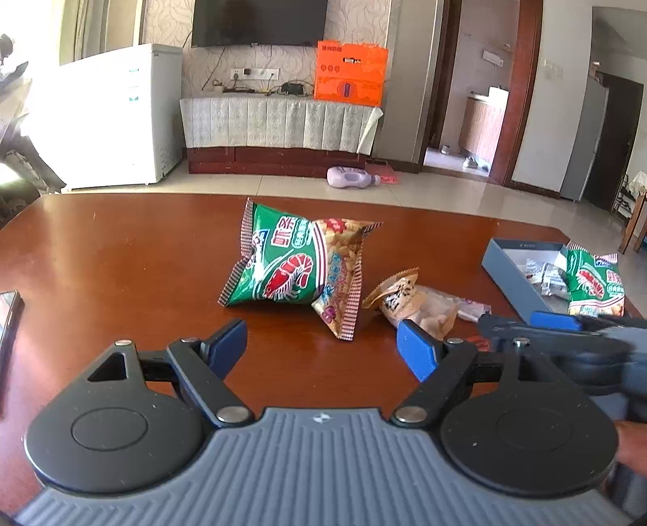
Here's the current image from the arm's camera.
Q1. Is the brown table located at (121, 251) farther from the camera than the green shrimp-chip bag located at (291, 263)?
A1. yes

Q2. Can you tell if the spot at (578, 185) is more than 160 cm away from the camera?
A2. yes

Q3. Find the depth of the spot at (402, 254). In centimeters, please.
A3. 37.0 cm

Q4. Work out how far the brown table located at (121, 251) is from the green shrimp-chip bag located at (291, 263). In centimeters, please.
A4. 23.3 cm

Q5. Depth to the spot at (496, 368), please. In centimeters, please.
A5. 8.0 cm

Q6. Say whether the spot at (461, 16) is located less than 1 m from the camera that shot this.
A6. no

